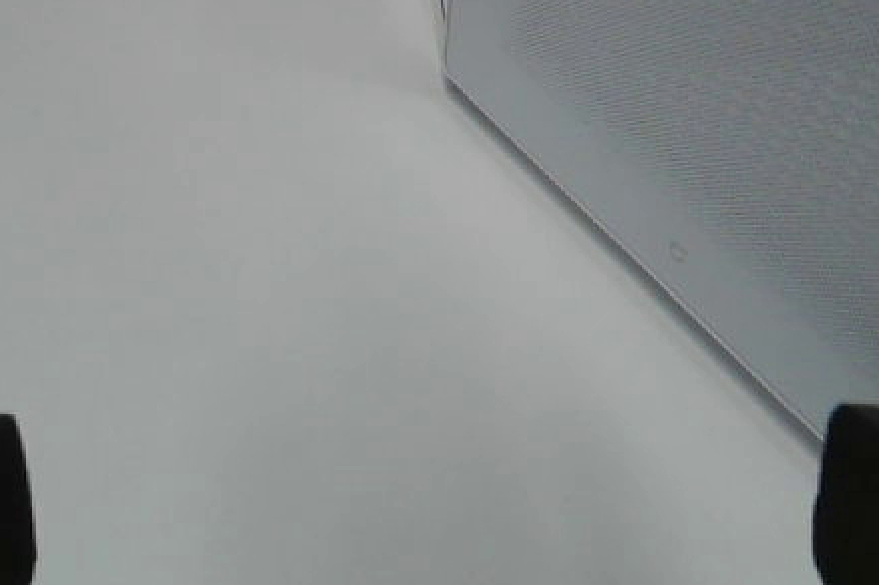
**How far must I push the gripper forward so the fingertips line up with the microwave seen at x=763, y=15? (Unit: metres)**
0.240 m

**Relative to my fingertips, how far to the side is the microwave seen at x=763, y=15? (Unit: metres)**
0.118 m right

